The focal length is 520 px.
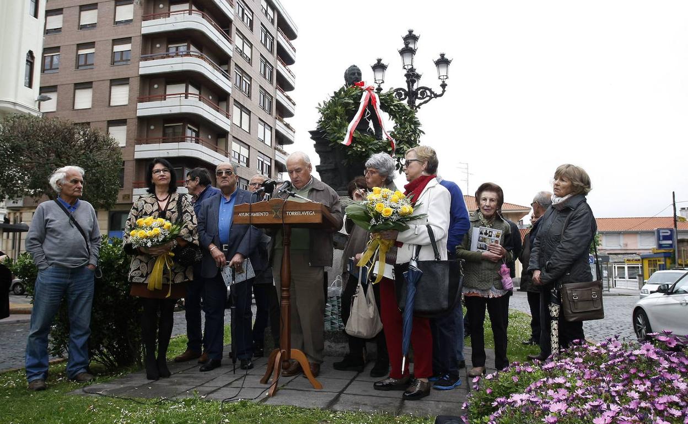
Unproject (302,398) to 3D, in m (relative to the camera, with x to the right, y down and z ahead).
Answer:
(-0.32, 1.44, 4.03)

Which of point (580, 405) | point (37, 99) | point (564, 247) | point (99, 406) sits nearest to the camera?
point (580, 405)

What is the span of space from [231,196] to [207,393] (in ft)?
7.35

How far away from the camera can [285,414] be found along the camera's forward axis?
3586mm

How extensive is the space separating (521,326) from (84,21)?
37.6 m

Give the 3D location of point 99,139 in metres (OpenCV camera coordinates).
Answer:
(-11.91, -3.53, 25.48)

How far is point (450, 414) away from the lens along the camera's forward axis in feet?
12.0

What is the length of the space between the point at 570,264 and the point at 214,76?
34166 millimetres

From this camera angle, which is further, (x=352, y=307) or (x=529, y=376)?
(x=352, y=307)

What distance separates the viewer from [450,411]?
12.3 ft

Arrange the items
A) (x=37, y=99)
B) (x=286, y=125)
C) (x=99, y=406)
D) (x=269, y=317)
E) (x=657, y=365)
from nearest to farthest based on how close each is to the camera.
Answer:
(x=657, y=365) < (x=99, y=406) < (x=269, y=317) < (x=37, y=99) < (x=286, y=125)

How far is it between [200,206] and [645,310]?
786 cm

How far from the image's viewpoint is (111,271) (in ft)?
17.3

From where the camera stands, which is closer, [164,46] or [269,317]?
[269,317]

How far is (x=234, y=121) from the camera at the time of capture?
3934 centimetres

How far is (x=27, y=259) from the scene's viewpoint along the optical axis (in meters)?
5.14

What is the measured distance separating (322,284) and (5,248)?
3761 centimetres

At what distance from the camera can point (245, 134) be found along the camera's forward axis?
41031 mm

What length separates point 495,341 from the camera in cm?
520

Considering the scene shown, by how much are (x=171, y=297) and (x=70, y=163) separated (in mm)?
21953

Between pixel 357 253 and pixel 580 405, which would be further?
pixel 357 253

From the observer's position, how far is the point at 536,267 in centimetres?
511

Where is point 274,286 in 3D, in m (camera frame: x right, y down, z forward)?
(-0.69, 0.74, 5.20)
